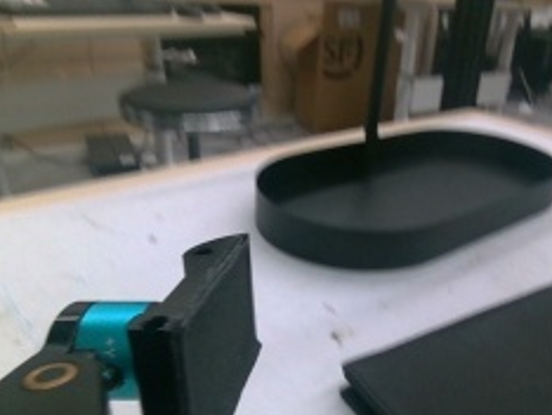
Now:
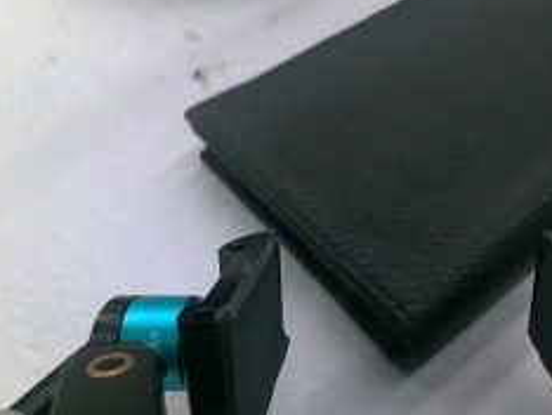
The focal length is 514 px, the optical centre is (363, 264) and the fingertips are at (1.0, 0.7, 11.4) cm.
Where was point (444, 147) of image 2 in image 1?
[509, 411]
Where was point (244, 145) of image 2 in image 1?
[380, 390]
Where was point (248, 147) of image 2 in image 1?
[383, 392]
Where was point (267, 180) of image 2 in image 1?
out of view
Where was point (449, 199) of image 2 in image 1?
out of view
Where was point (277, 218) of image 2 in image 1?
out of view
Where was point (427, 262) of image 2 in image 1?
out of view
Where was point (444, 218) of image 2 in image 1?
out of view
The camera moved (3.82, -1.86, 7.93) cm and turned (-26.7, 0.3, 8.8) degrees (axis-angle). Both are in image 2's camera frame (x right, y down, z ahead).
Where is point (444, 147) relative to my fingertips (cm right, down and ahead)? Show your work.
Same point in image 1: (509, 411)
Lens distortion: small
With the camera's turn undone = (509, 411) rotated by (26.7, -0.3, -8.8) degrees = (506, 144)
Parallax in x = 506 - 444 = 62 px
Pixels from centre = 506 - 363 = 143 px
Depth = (focal length * move right - pixels from centre * move ahead) / parallax = (514 * 3.82 - 143 * 7.93) / 62 = (1963.48 - 1133.99) / 62 = 829.49 / 62 = 13.4 cm
Right of the camera = (x - centre x) * depth / focal length = (444 - 363) * 13.4 / 514 = 2.1 cm
Down from the camera = (y - centre y) * depth / focal length = (147 - 264) * 13.4 / 514 = -3.1 cm
Offset = (right, down, depth) - fingertips = (2.1, -3.1, 13.4) - (1.0, 0.7, 11.4) = (1.1, -3.8, 2.0) cm
Between the fingers? no
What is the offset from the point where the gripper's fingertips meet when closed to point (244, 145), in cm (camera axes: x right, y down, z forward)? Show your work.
Same point in image 1: (380, 390)
Lens distortion: small
With the camera's turn undone = (380, 390) rotated by (26.7, -0.3, -8.8) degrees = (378, 143)
Parallax in x = 378 - 244 = 134 px
Pixels from centre = 378 - 363 = 15 px
Depth = (focal length * move right - pixels from centre * move ahead) / parallax = (514 * 3.82 - 15 * 7.93) / 134 = (1963.48 - 118.95) / 134 = 1844.53 / 134 = 13.8 cm
Right of the camera = (x - centre x) * depth / focal length = (244 - 363) * 13.8 / 514 = -3.2 cm
Down from the camera = (y - centre y) * depth / focal length = (145 - 264) * 13.8 / 514 = -3.2 cm
Offset = (right, down, depth) - fingertips = (-3.2, -3.2, 13.8) - (1.0, 0.7, 11.4) = (-4.2, -3.9, 2.4) cm
Between the fingers? no
